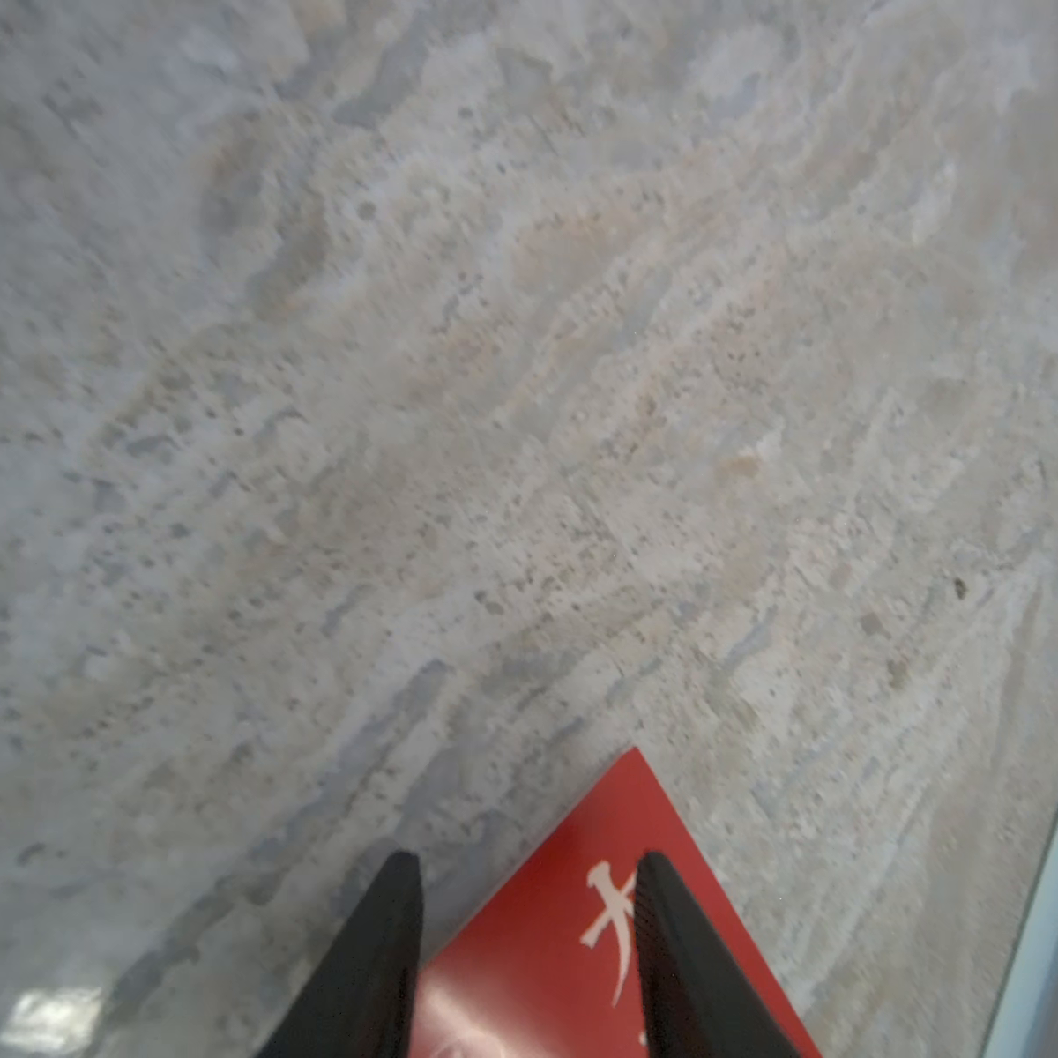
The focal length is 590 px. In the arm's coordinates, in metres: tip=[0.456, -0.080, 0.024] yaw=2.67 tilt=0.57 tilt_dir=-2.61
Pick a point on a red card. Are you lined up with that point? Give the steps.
Red card: pixel (533, 986)
Where the gripper would land: (514, 847)
Offset right in the image ≈ 0.002 m
Offset up in the image ≈ -0.022 m
Image right, in the arm's axes = (cos(yaw), sin(yaw)) = (cos(2.67), sin(2.67)) = (-0.891, 0.454)
Image up, in the arm's axes = (-sin(yaw), cos(yaw)) = (-0.454, -0.891)
Move = offset right × image right + offset up × image up = 0.002 × (-0.891, 0.454) + (-0.022) × (-0.454, -0.891) = (0.008, 0.021) m
Target = tip + move = (0.456, -0.080) + (0.008, 0.021) = (0.464, -0.059) m
Length of the move = √(0.008² + 0.021²) = 0.022 m
Lined up (within 0.02 m)? 0.022 ≥ 0.02, so no
